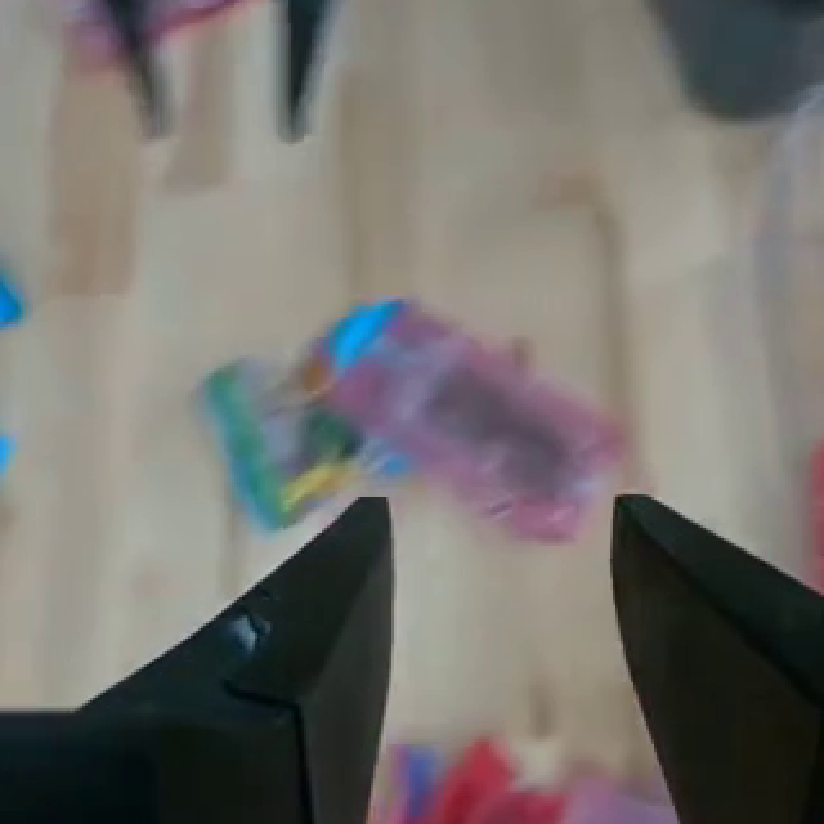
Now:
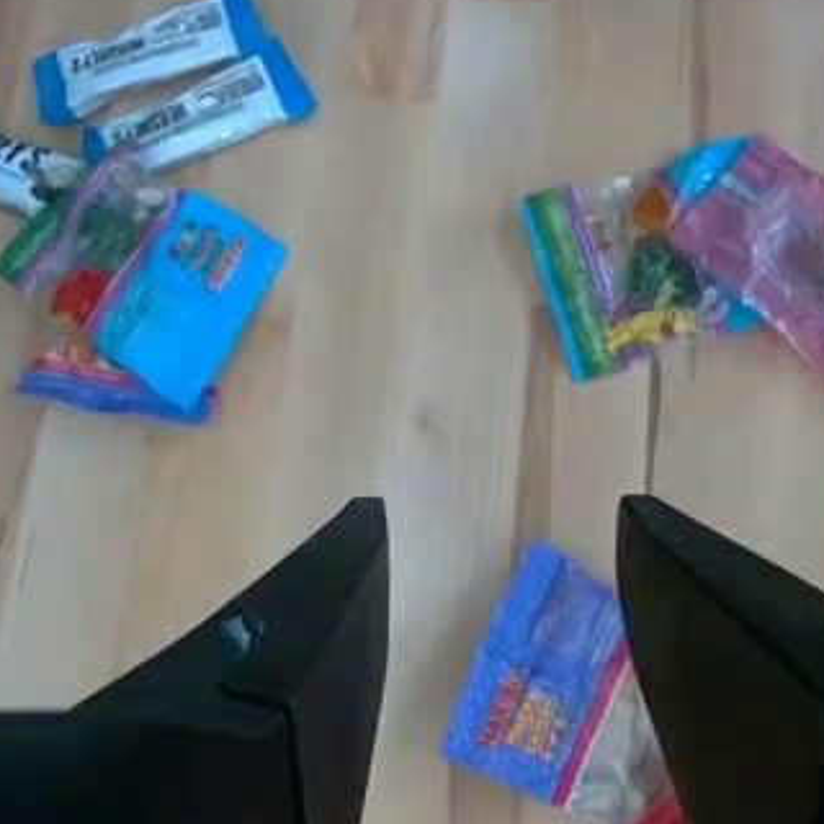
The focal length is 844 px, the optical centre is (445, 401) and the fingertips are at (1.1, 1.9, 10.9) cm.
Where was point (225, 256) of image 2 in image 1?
out of view
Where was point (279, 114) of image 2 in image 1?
out of view
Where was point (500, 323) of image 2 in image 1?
[197, 491]
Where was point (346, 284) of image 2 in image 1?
[63, 468]
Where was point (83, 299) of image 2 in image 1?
out of view
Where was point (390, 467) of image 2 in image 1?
[112, 629]
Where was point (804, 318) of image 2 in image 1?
[450, 456]
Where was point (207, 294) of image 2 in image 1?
out of view
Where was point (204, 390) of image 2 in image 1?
out of view
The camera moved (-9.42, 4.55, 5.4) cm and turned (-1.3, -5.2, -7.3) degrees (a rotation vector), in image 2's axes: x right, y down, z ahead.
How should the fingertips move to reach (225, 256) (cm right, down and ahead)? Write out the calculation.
Same point in image 1: out of view, so can't triangulate
Depth ≈ 30.6 cm
Right of the camera = (x - centre x) * depth / focal length = (225 - 445) * 30.6 / 844 = -8.0 cm
Down from the camera = (y - centre y) * depth / focal length = (256 - 401) * 30.6 / 844 = -5.3 cm
Offset = (right, down, depth) - fingertips = (-8.0, -5.3, 30.6) - (1.1, 1.9, 10.9) = (-9.1, -7.2, 19.7) cm
Is that point where the fingertips would close? no
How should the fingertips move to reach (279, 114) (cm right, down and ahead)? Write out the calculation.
Same point in image 1: out of view, so can't triangulate
Depth ≈ 32.4 cm
Right of the camera = (x - centre x) * depth / focal length = (279 - 445) * 32.4 / 844 = -6.4 cm
Down from the camera = (y - centre y) * depth / focal length = (114 - 401) * 32.4 / 844 = -11.0 cm
Offset = (right, down, depth) - fingertips = (-6.4, -11.0, 32.4) - (1.1, 1.9, 10.9) = (-7.5, -12.9, 21.5) cm
Is that point where the fingertips would close? no
